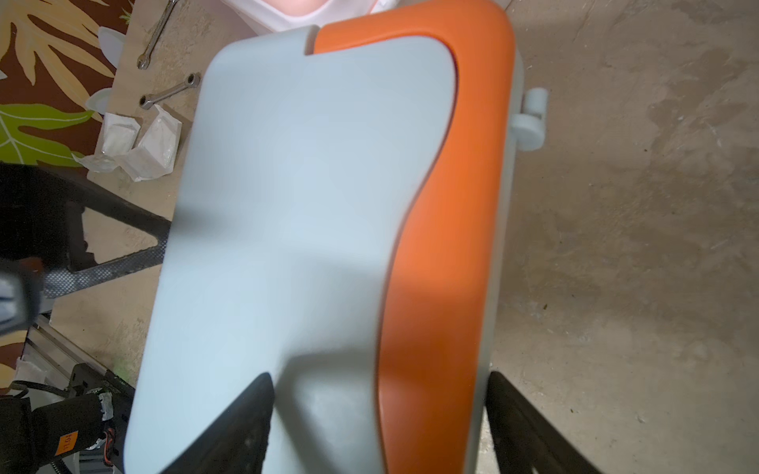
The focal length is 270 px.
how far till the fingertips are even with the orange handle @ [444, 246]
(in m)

0.008 m

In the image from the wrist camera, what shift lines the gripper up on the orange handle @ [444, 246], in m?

0.019 m right, then 0.050 m up

